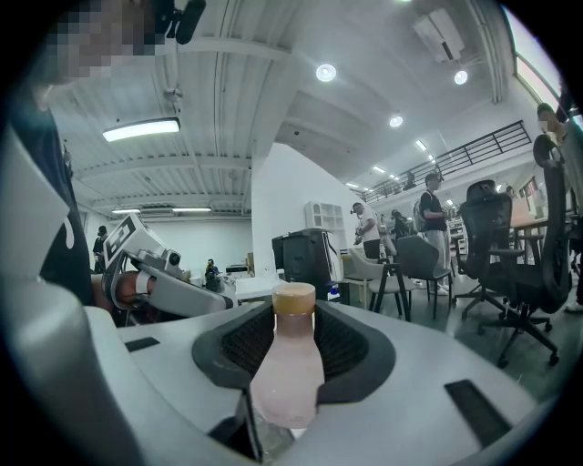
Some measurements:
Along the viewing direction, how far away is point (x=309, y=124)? ~4.49 m.
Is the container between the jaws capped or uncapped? capped
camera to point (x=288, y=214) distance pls ~2.97 m.
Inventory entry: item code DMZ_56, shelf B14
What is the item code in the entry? The item code is DMZ_56.
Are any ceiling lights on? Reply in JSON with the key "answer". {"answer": "yes"}
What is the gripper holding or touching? a pinkish bottle
